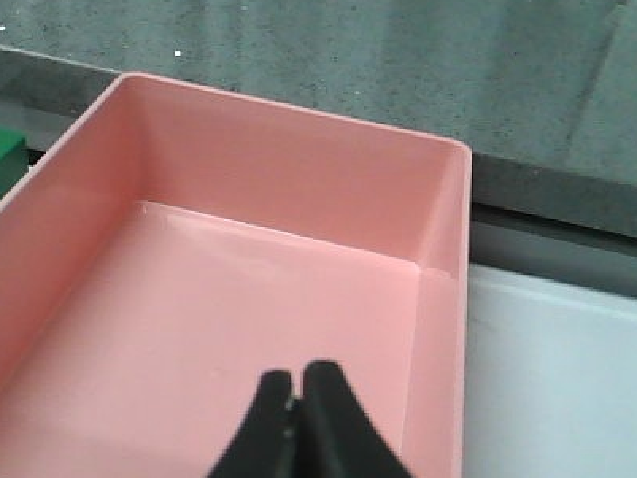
Prompt: The point at (135, 23): how much farther than the point at (227, 307), in centimetres? Digits only.
Response: 10.8

Prompt: In this picture, how far from the camera is the point at (429, 97), in centimetres? Digits only.
Response: 58.3

Prompt: how far the point at (227, 307) from the point at (416, 158)
[centimetres] Digits only.
Response: 15.9

